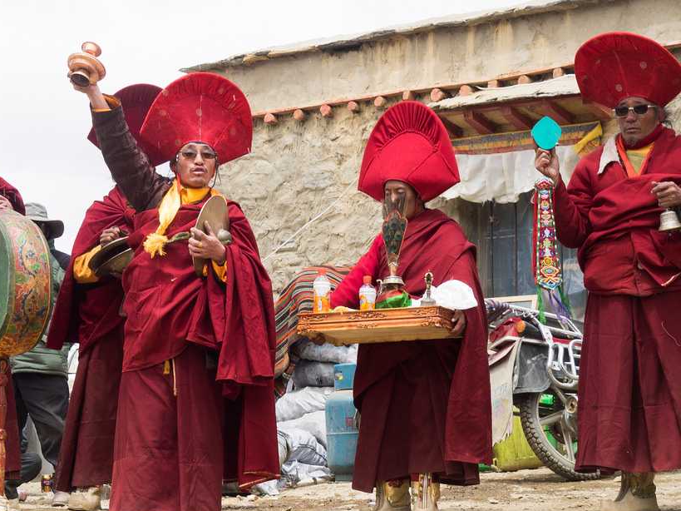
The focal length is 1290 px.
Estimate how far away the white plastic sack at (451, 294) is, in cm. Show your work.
Edges: (431, 297), (475, 297)
True size ≈ 19.7 cm
Size in the image = 475 - 431 = 44 px
Depth = focal length · true size / size in the image = 1290 · 19.7 / 44 = 577.6 cm
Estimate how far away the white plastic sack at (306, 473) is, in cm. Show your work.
Edges: (281, 474), (331, 474)
True size ≈ 35.6 cm
Size in the image = 331 - 281 = 50 px
Depth = focal length · true size / size in the image = 1290 · 35.6 / 50 = 918.5 cm
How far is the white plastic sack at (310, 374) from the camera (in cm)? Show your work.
Edges: (292, 375), (334, 375)
True size ≈ 36.4 cm
Size in the image = 334 - 292 = 42 px
Depth = focal length · true size / size in the image = 1290 · 36.4 / 42 = 1118.0 cm
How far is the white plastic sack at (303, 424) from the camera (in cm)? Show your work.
Edges: (278, 427), (326, 427)
True size ≈ 36.9 cm
Size in the image = 326 - 278 = 48 px
Depth = focal length · true size / size in the image = 1290 · 36.9 / 48 = 991.7 cm
